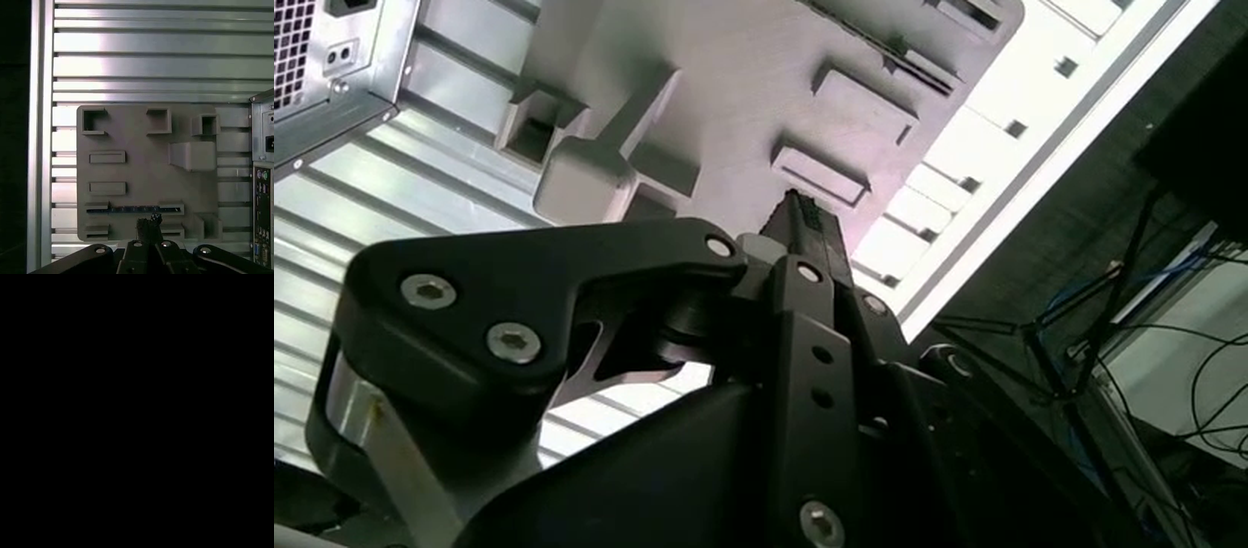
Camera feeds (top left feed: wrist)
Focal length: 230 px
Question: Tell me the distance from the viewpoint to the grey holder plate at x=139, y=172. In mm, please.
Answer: Around 348 millimeters.

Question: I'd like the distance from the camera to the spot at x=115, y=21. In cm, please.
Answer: I'd estimate 36.6 centimeters.

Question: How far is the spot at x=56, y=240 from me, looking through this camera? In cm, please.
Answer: 34.5 centimeters, roughly.

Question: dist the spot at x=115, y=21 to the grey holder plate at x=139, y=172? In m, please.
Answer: roughly 0.246 meters

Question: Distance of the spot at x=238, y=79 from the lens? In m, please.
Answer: 0.368 meters.

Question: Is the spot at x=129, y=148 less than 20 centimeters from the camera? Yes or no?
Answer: no

